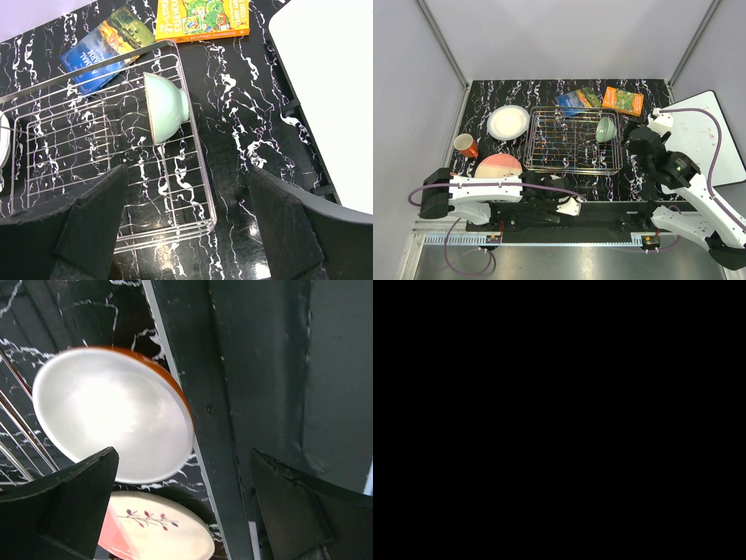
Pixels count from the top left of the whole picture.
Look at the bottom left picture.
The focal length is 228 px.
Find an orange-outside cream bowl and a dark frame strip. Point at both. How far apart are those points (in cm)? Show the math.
Orange-outside cream bowl: at (110, 414), depth ≈ 19.3 cm
Dark frame strip: at (198, 396), depth ≈ 20.4 cm
Gap across the image ≈ 7.7 cm
Depth gap = 20.4 − 19.3 = 1.1 cm
Straight-line distance = √(gap across the image² + depth gap²) = √(7.7² + 1.1²) = 7.8 cm
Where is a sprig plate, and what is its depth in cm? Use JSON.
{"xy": [157, 531], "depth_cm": 34.2}
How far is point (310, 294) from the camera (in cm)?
14.0
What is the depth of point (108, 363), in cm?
14.6
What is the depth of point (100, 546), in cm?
43.3
